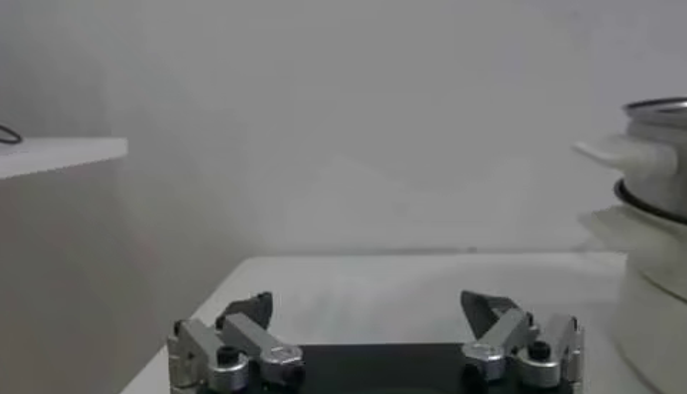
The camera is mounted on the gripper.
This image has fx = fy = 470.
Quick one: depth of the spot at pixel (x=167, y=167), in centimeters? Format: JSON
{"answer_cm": 73.6}
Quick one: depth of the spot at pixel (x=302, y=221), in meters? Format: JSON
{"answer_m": 0.728}
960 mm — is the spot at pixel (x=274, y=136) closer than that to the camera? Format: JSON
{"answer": true}
